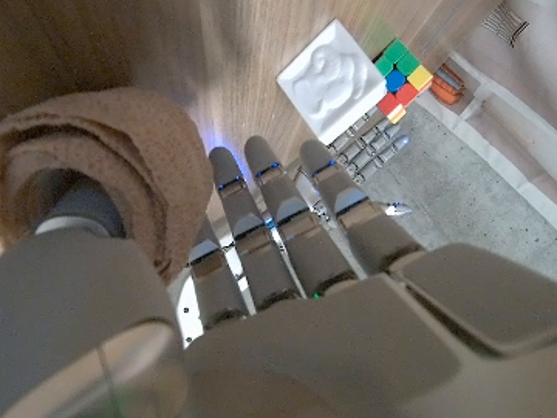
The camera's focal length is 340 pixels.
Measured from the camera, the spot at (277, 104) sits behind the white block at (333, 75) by 5.7 cm.
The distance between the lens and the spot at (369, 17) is 28.2 cm.
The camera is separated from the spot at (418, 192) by 99.5 cm.
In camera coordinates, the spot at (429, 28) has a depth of 46.3 cm.
